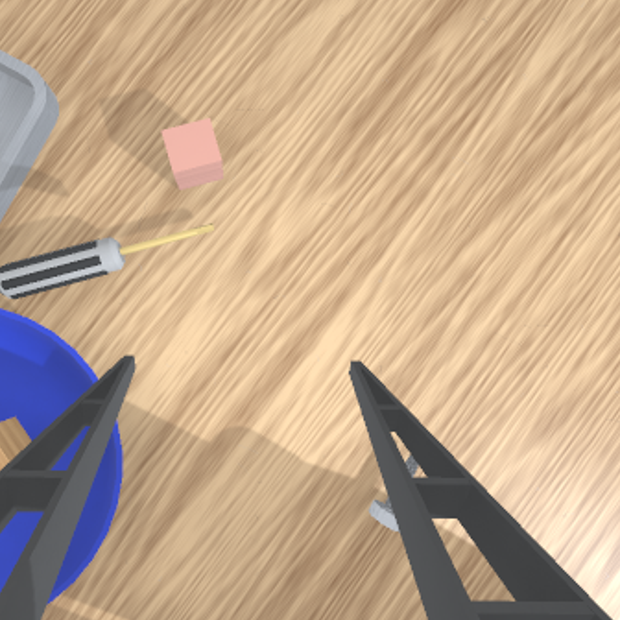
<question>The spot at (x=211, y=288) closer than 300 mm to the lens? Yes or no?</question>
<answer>Yes</answer>
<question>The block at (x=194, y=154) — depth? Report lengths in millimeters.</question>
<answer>213 mm</answer>
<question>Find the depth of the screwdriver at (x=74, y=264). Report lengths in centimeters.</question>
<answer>20.2 cm</answer>
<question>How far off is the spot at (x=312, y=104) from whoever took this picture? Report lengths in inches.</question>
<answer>10.0 in</answer>
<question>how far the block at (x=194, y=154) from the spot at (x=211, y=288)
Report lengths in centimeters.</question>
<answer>7.5 cm</answer>
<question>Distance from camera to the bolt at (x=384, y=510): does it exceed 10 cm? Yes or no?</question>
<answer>Yes</answer>
